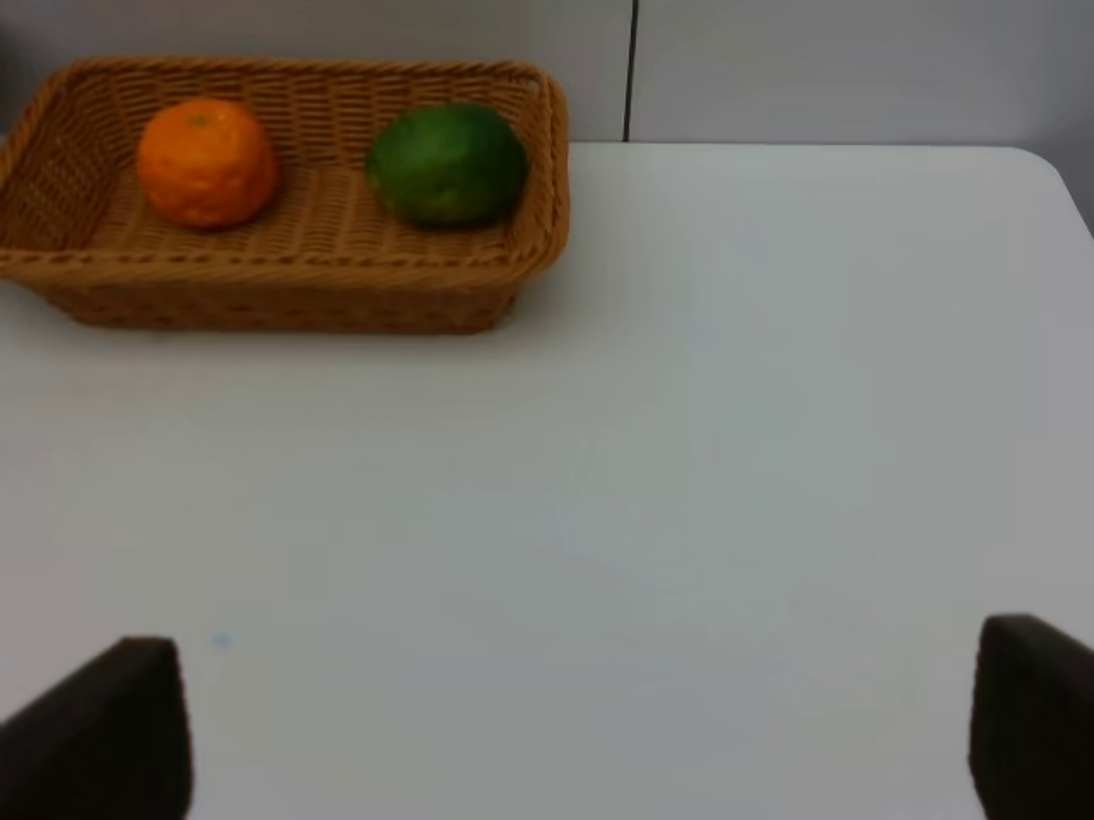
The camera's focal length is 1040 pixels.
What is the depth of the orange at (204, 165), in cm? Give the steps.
True span ≈ 7.1 cm
Edges: (142, 186), (268, 144)
Span in the image = √((268 - 142)² + (186 - 144)²) = 133 px
Distance = focal length · true span / span in the image = 1040 · 7.1 / 133 = 55.5 cm
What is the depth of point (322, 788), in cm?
38.2
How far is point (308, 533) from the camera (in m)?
0.458
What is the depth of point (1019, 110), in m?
0.645
